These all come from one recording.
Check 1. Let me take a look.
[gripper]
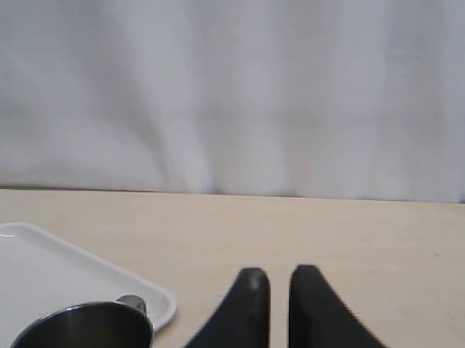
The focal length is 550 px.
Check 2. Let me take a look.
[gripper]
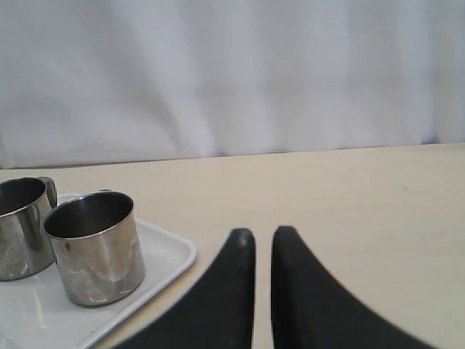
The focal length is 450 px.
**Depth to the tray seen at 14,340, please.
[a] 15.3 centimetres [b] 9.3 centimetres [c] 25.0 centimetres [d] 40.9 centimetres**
[d]

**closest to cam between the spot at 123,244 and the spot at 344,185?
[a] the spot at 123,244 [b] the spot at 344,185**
[a]

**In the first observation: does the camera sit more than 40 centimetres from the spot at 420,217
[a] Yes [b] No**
[a]

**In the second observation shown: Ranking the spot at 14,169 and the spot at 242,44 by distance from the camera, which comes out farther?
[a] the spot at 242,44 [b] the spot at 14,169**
[b]

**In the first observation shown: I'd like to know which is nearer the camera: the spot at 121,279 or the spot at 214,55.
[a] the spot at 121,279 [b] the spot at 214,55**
[a]

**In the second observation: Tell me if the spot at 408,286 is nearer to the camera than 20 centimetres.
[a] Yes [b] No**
[b]

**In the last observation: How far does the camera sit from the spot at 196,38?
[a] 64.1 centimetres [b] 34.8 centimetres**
[a]

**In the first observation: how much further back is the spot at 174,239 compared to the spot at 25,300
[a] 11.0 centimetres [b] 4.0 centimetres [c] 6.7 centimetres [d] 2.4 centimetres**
[a]

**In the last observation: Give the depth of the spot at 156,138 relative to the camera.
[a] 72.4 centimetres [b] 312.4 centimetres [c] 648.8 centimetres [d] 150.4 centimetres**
[a]

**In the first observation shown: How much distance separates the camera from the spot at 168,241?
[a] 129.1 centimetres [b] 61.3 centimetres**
[b]

